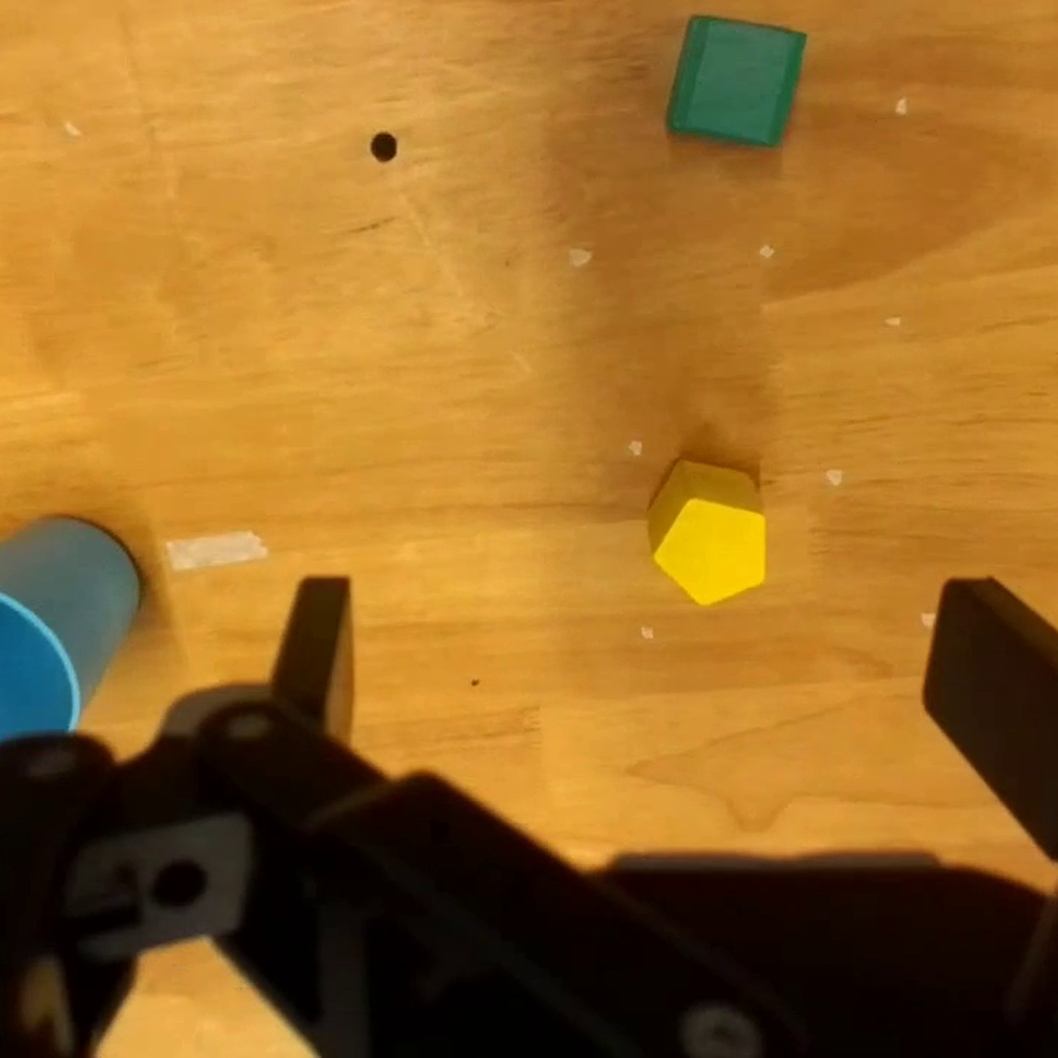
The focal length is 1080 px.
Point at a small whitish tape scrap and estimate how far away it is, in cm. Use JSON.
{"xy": [216, 550], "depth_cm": 43.1}
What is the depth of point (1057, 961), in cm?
7.3
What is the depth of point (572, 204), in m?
0.366
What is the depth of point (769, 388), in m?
0.382
